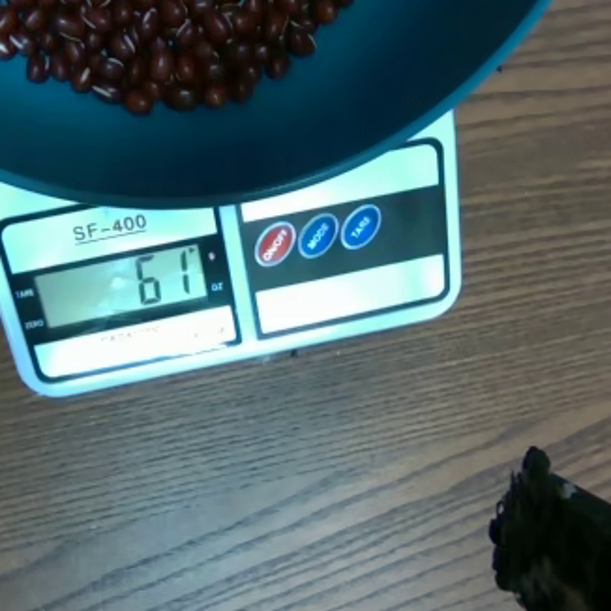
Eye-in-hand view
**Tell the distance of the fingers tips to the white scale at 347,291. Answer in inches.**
4.8

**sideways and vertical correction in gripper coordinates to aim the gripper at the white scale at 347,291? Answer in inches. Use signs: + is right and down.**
(1.6, 0.8)

